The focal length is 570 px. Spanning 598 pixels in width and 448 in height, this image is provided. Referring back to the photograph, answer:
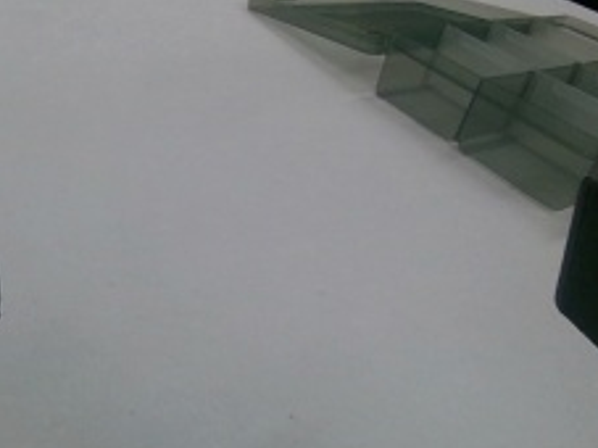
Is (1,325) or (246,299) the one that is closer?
(1,325)

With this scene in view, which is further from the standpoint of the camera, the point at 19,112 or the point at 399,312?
the point at 19,112

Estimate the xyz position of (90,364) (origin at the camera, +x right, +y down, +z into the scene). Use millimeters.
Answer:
(-60, 41, 161)

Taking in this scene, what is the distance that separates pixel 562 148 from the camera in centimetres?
27.9

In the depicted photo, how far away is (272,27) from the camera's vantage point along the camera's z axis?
40.8cm

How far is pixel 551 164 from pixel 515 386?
127 millimetres

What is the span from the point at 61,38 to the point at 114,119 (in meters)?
0.10

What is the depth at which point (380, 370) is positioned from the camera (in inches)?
7.46

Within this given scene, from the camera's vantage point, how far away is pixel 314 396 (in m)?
0.17

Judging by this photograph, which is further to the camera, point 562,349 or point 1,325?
point 562,349

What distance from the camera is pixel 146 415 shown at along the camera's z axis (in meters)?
0.15

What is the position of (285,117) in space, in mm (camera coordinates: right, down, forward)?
(-8, -57, 306)

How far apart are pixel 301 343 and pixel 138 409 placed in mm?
57

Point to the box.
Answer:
(528, 96)

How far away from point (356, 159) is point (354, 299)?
0.10 metres

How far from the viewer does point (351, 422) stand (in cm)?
17.2

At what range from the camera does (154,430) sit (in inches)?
5.98

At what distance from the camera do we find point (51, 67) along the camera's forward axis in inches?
11.39
